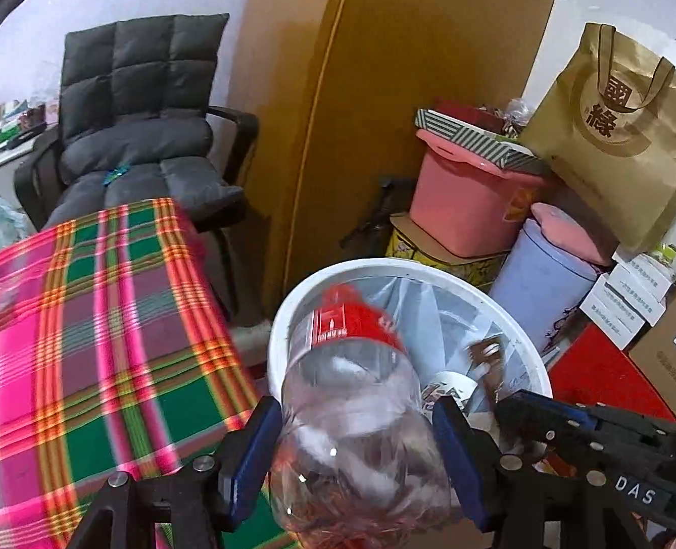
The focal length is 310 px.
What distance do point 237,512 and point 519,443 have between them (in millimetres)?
159

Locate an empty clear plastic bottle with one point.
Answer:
(357, 421)

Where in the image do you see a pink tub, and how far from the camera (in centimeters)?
(464,204), 52.8 centimeters

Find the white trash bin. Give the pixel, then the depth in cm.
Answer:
[282,320], 22.4 cm

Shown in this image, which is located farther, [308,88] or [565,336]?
[565,336]

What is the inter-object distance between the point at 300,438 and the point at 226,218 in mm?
568

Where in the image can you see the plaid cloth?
[85, 346]

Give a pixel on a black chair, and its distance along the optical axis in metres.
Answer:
(135, 144), 0.578 metres

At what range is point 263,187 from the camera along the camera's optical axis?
0.657m

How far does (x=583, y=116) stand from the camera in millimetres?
318

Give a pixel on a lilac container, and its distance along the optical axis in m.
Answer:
(539, 285), 0.482 m

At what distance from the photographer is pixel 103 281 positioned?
0.229 m

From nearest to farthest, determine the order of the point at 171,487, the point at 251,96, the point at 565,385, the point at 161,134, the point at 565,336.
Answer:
the point at 171,487 → the point at 565,385 → the point at 565,336 → the point at 161,134 → the point at 251,96

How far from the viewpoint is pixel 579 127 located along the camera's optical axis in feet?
1.093

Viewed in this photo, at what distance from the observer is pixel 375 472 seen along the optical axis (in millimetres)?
76

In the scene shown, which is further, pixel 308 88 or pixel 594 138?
pixel 308 88

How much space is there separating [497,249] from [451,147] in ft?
0.822

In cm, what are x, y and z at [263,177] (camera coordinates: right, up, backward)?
(-16.3, 21.7, -65.1)

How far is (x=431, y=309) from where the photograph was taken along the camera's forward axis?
1.081 ft

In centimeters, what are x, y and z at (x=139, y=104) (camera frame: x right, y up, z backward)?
(-48.9, 44.1, -56.7)

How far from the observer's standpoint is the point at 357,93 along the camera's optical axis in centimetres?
47.6

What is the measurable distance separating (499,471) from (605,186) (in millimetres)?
486

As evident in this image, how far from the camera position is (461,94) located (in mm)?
550
